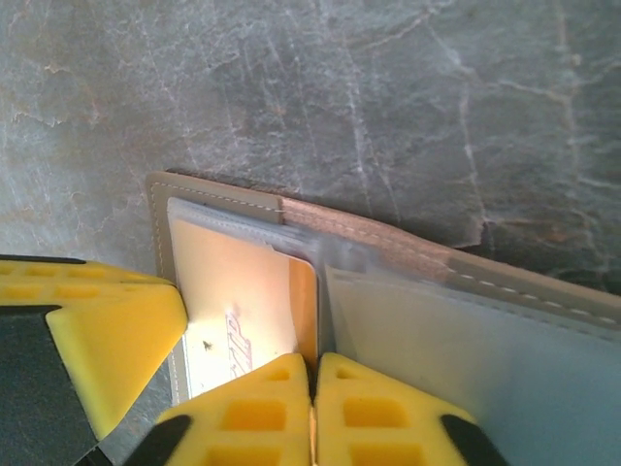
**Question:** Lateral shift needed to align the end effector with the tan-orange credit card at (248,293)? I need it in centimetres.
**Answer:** Should be 1.8 centimetres to the left.

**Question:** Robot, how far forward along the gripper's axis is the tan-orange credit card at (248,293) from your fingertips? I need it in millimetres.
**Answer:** 16 millimetres more.

